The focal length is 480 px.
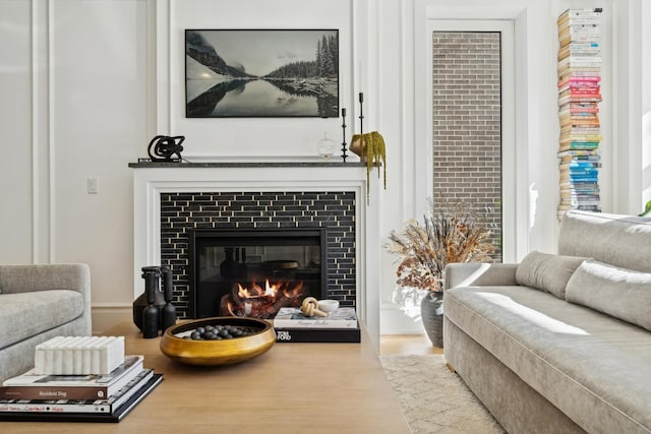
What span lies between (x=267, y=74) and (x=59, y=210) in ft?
6.00

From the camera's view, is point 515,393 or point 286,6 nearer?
point 515,393

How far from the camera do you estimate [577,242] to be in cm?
256

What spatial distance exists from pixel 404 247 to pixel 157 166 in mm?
1753

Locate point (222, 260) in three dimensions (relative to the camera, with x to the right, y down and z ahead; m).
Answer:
(-0.70, 0.30, 3.25)

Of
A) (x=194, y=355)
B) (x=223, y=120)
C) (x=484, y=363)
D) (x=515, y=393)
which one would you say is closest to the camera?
(x=194, y=355)

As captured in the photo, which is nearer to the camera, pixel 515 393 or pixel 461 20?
pixel 515 393

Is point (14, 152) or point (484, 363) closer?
point (484, 363)

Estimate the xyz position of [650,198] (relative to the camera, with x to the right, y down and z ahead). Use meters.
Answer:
(2.30, -0.13, 3.38)

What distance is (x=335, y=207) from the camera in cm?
320

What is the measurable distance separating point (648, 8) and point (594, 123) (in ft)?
2.84

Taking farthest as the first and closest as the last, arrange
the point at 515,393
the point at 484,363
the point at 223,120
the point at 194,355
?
1. the point at 223,120
2. the point at 484,363
3. the point at 515,393
4. the point at 194,355

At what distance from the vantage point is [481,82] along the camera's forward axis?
149 inches

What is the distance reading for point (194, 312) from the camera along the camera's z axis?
3.17 meters

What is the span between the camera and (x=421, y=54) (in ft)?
11.7

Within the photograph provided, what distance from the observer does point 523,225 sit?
3.66 meters

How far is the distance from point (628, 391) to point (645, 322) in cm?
67

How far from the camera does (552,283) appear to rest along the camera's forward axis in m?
2.37

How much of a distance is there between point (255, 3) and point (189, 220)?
1674 millimetres

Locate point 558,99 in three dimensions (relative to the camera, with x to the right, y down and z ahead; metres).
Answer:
(1.78, -0.90, 3.62)

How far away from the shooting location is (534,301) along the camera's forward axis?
2.21 m

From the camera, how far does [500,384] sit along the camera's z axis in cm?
186

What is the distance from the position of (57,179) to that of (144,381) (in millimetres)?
2799
